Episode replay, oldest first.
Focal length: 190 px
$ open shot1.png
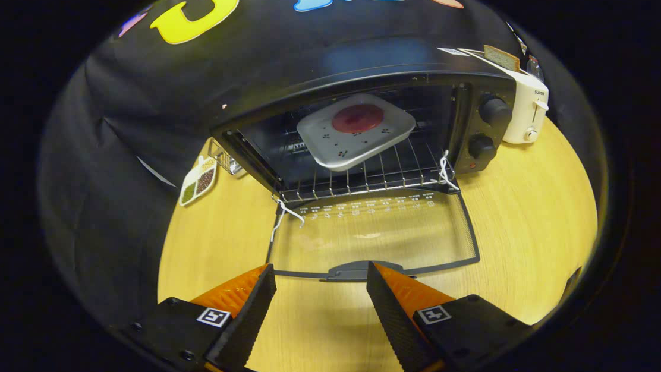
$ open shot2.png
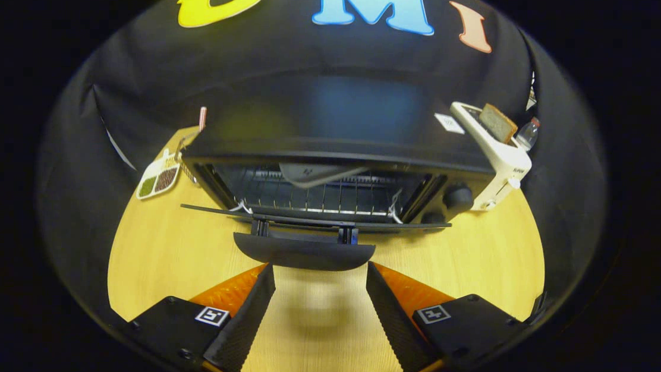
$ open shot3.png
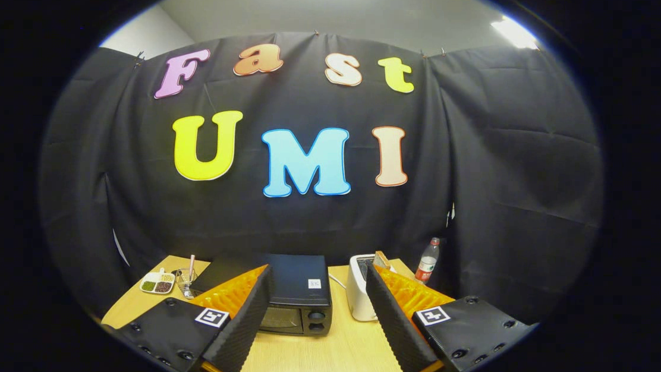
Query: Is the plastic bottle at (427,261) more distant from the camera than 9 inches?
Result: yep
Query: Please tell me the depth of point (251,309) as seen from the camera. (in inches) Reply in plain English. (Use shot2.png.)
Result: The depth is 3.1 inches.
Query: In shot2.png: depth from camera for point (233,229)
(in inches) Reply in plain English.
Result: 11.4 inches, roughly.
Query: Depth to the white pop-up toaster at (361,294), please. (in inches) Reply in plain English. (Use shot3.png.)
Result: Around 15.6 inches.
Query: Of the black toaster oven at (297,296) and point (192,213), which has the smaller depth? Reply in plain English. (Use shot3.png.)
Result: The black toaster oven at (297,296) is in front.
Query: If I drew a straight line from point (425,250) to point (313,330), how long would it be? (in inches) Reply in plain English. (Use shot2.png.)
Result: They're about 8.8 inches apart.
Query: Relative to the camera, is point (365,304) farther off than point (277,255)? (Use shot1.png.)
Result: nope
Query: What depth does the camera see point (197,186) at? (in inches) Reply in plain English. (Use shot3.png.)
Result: That's 24.0 inches.
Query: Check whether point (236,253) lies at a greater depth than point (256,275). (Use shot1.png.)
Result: yep
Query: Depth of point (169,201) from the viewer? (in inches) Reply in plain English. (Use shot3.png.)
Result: Close to 23.1 inches.
